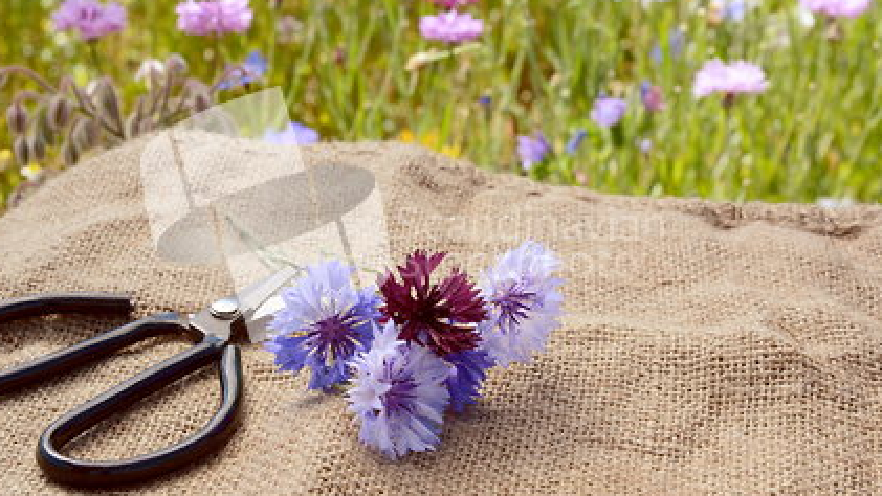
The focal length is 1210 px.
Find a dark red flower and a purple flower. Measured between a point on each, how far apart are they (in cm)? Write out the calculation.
Dark red flower: at (432, 306), depth ≈ 41.6 cm
Purple flower: at (399, 394), depth ≈ 41.4 cm
Gap across the image ≈ 3.2 cm
Depth gap = 41.6 − 41.4 = 0.2 cm
Distance = √(gap across the image² + depth gap²) = √(3.2² + 0.2²) = 3.2 cm
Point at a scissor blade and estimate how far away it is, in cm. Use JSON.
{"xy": [262, 291], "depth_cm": 50.0}
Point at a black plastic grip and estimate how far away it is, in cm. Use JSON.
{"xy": [36, 365], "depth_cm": 46.7}
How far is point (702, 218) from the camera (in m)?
0.57
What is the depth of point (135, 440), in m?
0.45
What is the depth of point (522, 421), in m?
0.45
